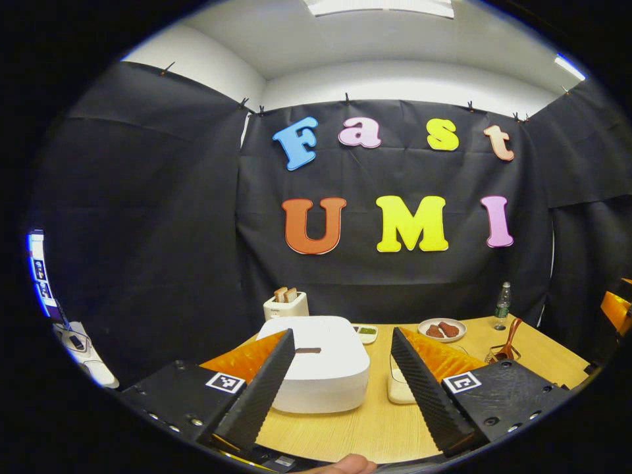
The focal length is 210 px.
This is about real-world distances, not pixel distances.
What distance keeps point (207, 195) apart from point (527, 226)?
1.63 m

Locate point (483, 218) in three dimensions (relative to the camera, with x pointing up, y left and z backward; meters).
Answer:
(0.106, -0.789, -0.762)

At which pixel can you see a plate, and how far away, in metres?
[442,329], 0.627 metres

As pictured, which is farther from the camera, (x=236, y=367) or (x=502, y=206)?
(x=502, y=206)

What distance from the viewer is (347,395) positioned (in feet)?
0.85

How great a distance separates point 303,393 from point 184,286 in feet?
2.45

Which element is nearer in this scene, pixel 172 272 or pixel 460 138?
pixel 172 272

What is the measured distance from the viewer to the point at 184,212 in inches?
30.88

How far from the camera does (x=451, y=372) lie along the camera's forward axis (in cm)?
6.4

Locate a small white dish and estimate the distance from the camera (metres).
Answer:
(367, 339), 0.655 metres

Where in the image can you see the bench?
(351, 428)

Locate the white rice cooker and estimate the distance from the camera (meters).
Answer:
[318,369], 0.283 meters

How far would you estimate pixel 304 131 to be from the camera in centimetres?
100.8

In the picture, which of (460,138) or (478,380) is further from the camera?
(460,138)

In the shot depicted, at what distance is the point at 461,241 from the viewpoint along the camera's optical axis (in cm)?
80.3

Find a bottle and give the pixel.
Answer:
(502,305)

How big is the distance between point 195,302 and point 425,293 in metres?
1.05

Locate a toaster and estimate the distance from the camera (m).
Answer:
(283, 309), 0.661 m

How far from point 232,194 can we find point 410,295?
3.381 feet

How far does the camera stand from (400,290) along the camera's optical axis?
869mm

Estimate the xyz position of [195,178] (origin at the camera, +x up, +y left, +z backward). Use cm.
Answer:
(30.4, 56.9, -82.4)

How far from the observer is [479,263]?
756 mm

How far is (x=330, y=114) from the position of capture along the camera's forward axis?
981mm
